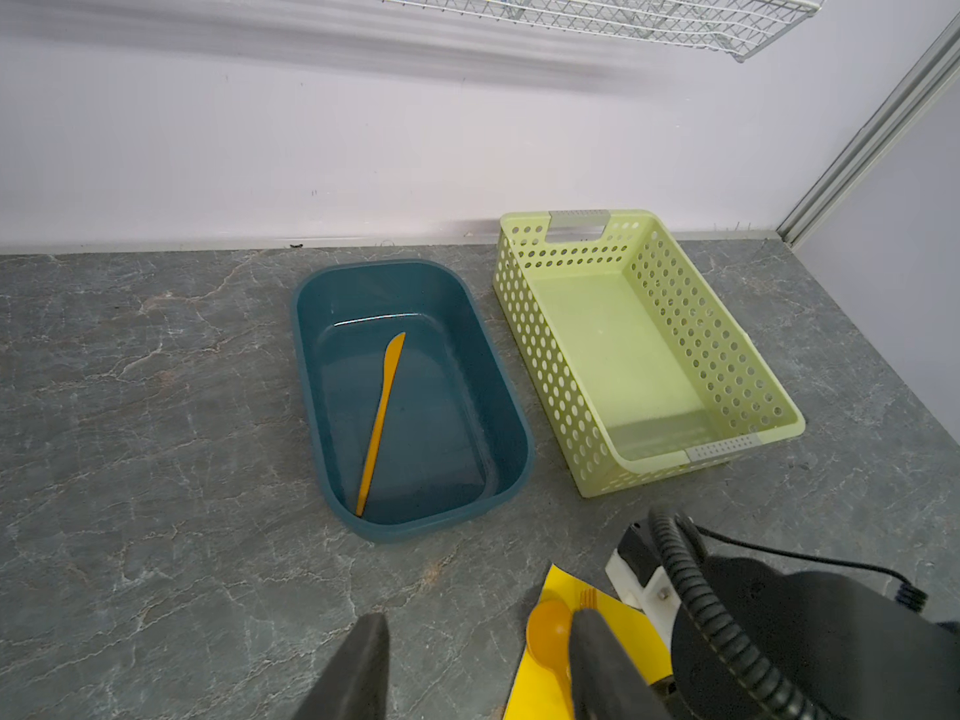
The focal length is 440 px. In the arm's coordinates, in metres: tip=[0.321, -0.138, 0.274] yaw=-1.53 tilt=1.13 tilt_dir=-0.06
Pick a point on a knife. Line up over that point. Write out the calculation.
Knife: at (379, 415)
Spot straight below the gripper: (389, 718)
Offset right in the picture ≈ -0.030 m
Offset up in the picture ≈ 0.212 m
Picture right, in the arm's axes = (cos(yaw), sin(yaw)) = (cos(-1.53), sin(-1.53)) = (0.041, -0.999)
Picture up, in the arm's axes = (-sin(yaw), cos(yaw)) = (0.999, 0.041)
Move = offset right × picture right + offset up × picture up = -0.030 × (0.041, -0.999) + 0.212 × (0.999, 0.041) = (0.211, 0.039) m
Target = tip + move = (0.321, -0.138) + (0.211, 0.039) = (0.532, -0.099) m
Distance to move = √(0.211² + 0.039²) = 0.215 m
Lined up already (within 0.02 m)? 0.215 ≥ 0.02, so no
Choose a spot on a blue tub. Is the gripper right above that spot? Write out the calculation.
Blue tub: at (523, 444)
Spot straight below the gripper: (389, 718)
Offset right in the picture ≈ 0.087 m
Offset up in the picture ≈ 0.167 m
Picture right, in the arm's axes = (cos(yaw), sin(yaw)) = (cos(-1.53), sin(-1.53)) = (0.041, -0.999)
Picture up, in the arm's axes = (-sin(yaw), cos(yaw)) = (0.999, 0.041)
Move = offset right × picture right + offset up × picture up = 0.087 × (0.041, -0.999) + 0.167 × (0.999, 0.041) = (0.170, -0.080) m
Target = tip + move = (0.321, -0.138) + (0.170, -0.080) = (0.491, -0.218) m
Distance to move = √(0.170² + (-0.080)²) = 0.188 m
Lined up (within 0.02 m)? 0.188 ≥ 0.02, so no
